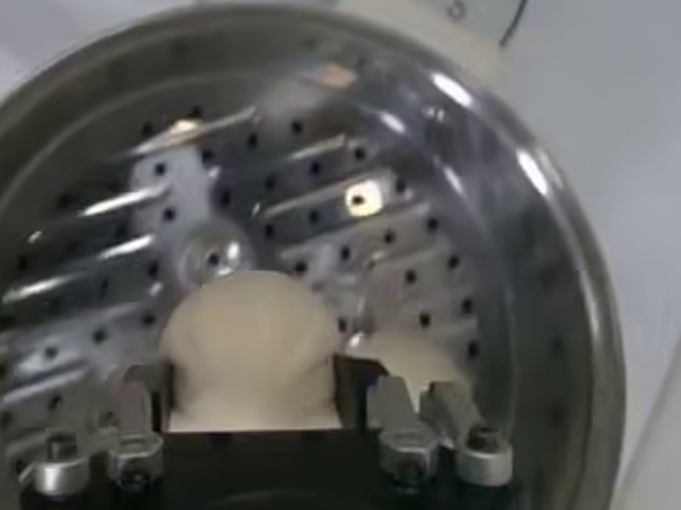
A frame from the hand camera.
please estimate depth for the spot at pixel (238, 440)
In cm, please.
16.0 cm
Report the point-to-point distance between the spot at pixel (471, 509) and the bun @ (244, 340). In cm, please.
9.8 cm
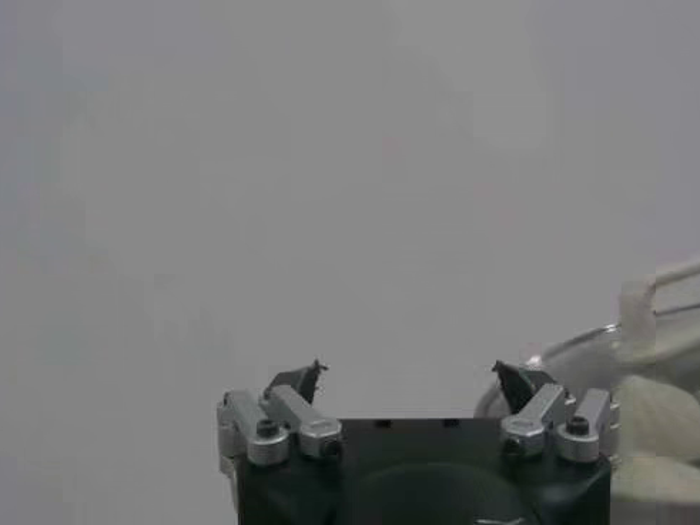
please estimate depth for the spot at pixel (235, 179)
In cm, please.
51.3 cm
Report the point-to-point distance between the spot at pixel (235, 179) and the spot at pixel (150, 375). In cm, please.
22.8 cm
